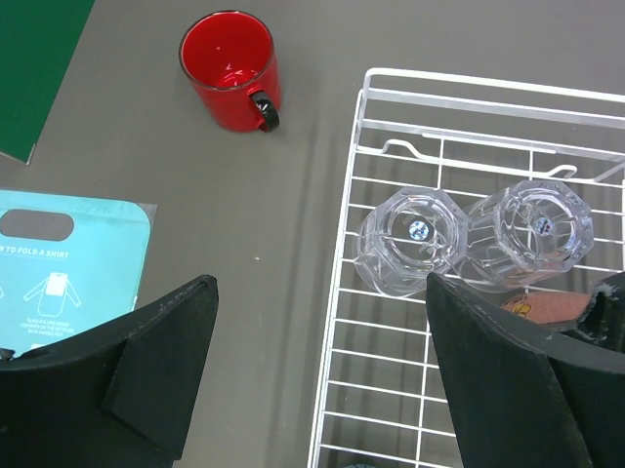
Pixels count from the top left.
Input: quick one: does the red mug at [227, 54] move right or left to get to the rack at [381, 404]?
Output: right
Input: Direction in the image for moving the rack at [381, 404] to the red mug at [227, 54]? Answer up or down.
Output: up
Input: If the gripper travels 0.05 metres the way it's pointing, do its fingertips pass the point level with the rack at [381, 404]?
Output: yep
